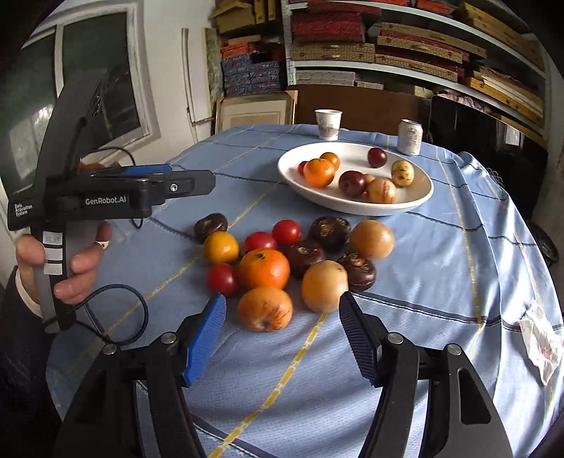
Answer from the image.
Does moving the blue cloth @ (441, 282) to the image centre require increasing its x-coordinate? No.
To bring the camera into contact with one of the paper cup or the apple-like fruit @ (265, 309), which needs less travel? The apple-like fruit.
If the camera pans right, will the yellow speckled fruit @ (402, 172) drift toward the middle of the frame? Yes.
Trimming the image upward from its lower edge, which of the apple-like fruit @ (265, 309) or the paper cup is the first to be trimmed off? The apple-like fruit.
